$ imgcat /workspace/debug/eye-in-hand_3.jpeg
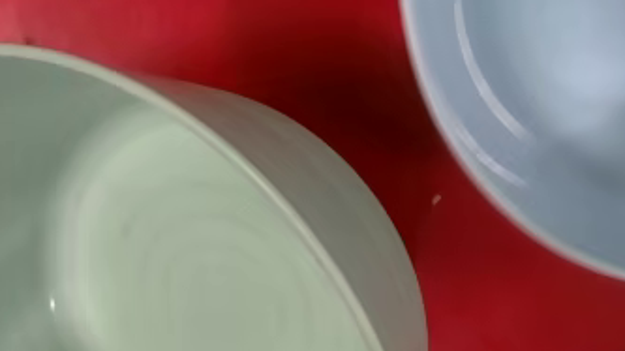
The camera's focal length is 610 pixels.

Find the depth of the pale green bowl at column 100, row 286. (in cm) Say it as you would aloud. fourteen centimetres
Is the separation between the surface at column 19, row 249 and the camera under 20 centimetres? yes
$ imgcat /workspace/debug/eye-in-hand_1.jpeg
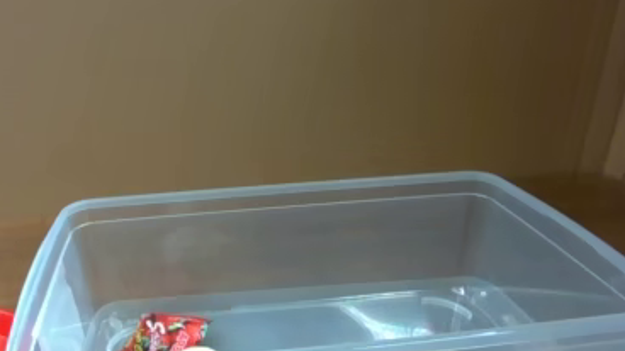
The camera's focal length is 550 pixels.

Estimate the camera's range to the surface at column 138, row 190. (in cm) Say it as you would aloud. fifty-nine centimetres
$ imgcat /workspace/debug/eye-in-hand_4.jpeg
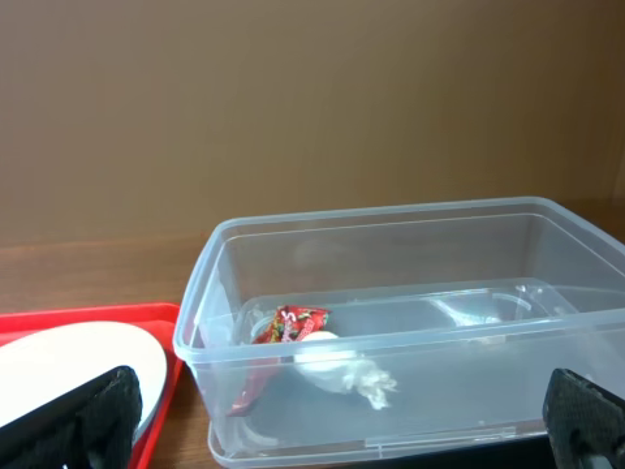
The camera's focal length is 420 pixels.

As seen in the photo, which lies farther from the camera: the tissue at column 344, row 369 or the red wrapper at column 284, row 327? the red wrapper
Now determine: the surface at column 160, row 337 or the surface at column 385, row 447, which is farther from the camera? the surface at column 160, row 337
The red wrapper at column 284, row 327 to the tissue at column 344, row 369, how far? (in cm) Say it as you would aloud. fifteen centimetres
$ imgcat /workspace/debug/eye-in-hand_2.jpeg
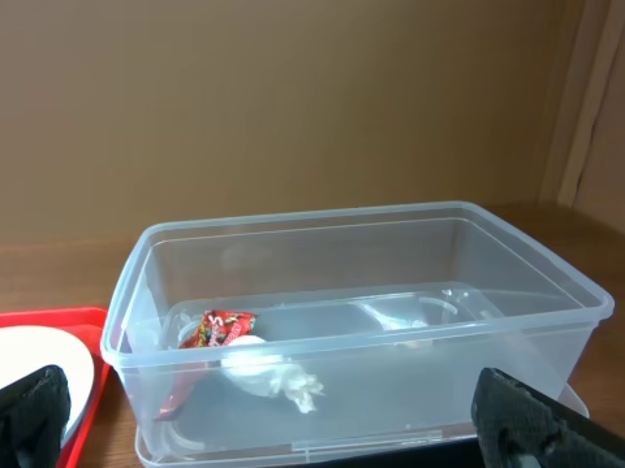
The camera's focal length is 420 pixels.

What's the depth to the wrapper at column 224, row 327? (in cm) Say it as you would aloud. thirty-eight centimetres
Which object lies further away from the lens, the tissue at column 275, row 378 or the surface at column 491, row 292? the surface at column 491, row 292
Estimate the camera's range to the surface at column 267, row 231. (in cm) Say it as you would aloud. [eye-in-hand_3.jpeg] twelve centimetres
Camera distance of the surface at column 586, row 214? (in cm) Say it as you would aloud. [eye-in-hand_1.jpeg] sixty-two centimetres
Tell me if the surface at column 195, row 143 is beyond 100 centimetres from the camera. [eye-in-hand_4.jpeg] no
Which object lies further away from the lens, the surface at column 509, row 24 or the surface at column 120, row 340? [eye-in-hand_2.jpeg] the surface at column 509, row 24
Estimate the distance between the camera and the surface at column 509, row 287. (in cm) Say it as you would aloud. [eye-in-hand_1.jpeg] forty-one centimetres
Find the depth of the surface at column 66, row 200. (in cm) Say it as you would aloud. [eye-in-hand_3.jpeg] fourteen centimetres
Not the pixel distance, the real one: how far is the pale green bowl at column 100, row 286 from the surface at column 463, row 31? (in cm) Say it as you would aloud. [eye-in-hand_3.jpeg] ten centimetres
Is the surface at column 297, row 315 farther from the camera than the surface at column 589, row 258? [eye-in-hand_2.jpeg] no
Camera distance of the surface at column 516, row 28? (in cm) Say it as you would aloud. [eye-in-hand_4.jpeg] fifty-three centimetres
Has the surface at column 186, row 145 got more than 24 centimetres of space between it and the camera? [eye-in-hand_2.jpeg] yes
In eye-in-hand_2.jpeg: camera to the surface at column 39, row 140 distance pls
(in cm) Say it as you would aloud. fifty-one centimetres
